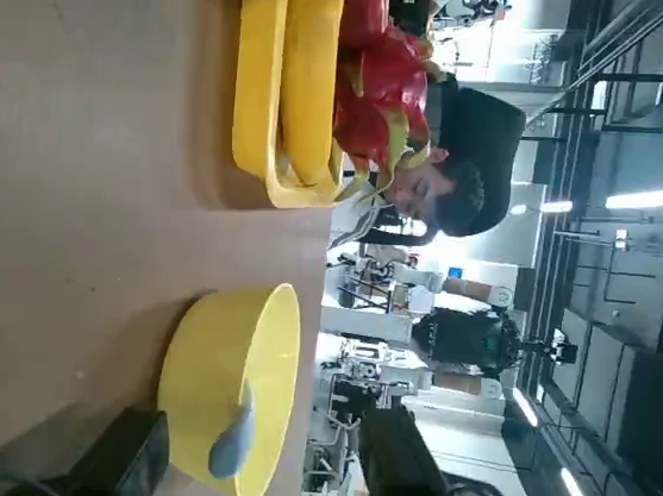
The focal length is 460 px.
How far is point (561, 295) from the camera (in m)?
5.95
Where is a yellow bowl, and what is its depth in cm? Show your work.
Position in the image: (237, 337)
Edges: (207, 485), (246, 291)
Size in the image = √((246 − 207)² + (485 − 291)²) = 198 px
True size ≈ 9.6 cm
Distance = focal length × true size ÷ size in the image = 460 × 9.6 ÷ 198 = 22.3 cm
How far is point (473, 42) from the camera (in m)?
5.59
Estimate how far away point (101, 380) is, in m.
0.18
